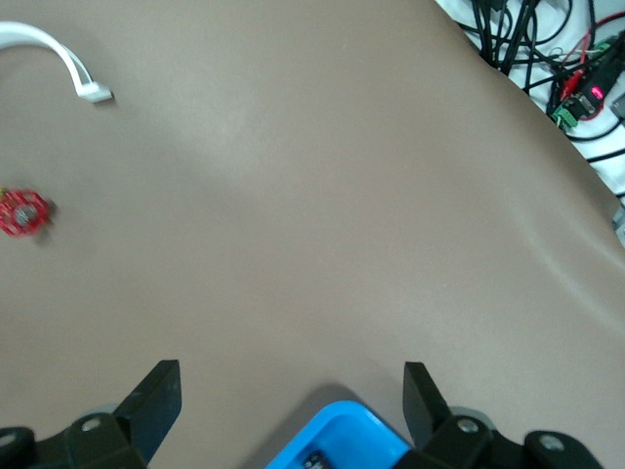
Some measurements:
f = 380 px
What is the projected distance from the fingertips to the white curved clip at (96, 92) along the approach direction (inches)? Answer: 10.3in.
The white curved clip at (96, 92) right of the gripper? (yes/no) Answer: No.
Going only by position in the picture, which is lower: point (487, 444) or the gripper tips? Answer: Point (487, 444).
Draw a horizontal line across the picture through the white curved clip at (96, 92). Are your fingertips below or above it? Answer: Below.
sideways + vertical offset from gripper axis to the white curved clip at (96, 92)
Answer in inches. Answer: 9.0in left / 7.8in up.
